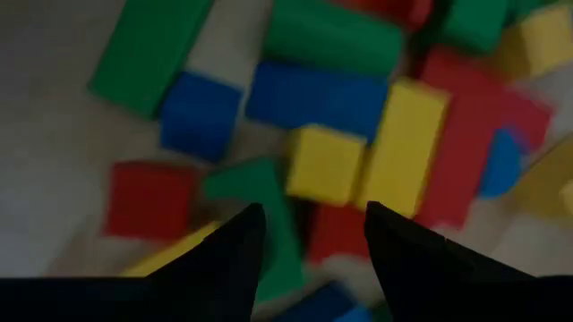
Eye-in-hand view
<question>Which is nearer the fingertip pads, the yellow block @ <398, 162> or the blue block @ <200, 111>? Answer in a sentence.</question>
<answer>Given the yellow block @ <398, 162> and the blue block @ <200, 111>, the closer one to the gripper is the yellow block.</answer>
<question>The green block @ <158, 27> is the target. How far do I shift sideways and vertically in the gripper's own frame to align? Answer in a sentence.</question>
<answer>To center the green block @ <158, 27> on the tool axis, the gripper moves 6.9 centimetres to the left and 6.9 centimetres up.</answer>
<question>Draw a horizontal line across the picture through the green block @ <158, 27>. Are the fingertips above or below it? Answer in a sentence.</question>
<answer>In the picture, the fingertips are below the green block @ <158, 27>.</answer>
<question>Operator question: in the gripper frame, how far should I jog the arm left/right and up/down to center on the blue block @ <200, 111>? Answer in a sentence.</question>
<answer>In the end effector's frame, pointing the fingers straight at the blue block @ <200, 111> calls for a shift of 5.4 centimetres to the left and 3.1 centimetres up.</answer>
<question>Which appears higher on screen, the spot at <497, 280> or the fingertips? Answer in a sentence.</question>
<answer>In the image, the fingertips appear higher than the spot at <497, 280>.</answer>
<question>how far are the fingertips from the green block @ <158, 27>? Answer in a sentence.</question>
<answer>The separation between the fingertips and the green block @ <158, 27> measures 10.7 centimetres.</answer>
